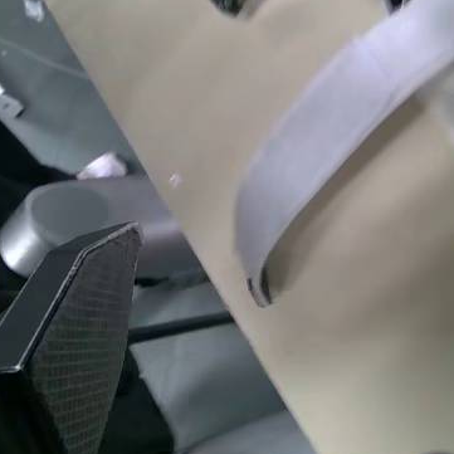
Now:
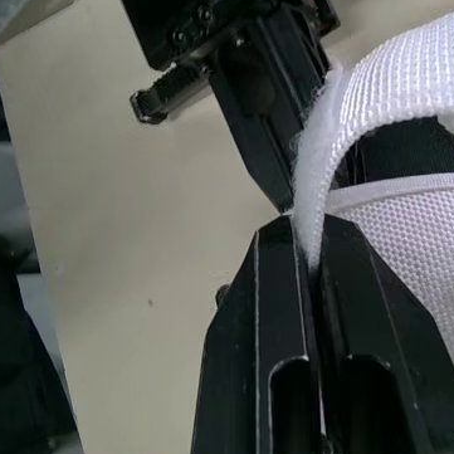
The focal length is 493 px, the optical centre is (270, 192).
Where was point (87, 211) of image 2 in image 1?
[173, 151]
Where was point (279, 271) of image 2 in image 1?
on the gripper
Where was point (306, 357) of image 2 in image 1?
on the gripper
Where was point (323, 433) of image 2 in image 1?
on the gripper
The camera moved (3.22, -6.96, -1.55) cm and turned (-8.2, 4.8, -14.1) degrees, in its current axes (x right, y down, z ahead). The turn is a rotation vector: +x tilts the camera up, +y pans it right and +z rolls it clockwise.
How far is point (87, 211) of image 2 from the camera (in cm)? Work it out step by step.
Same point in image 1: (173, 151)
Lens distortion: small
Without the rotation = (173, 151) rotated by (8.2, -4.8, 14.1) degrees = (149, 49)
Parallax in y = 49 - 211 = -162 px
Pixels from centre = 49 - 192 = -143 px
Depth = (focal length * move down - pixels from centre * move ahead) / parallax = (493 * (-6.96) - (-143) * (-1.55)) / (-162) = (-3431.28 - 221.65) / (-162) = -3652.93 / (-162) = 22.5 cm
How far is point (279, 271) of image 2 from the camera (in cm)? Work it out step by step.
Same point in image 1: it moves with the camera, so can't triangulate
Depth ≈ 7.6 cm
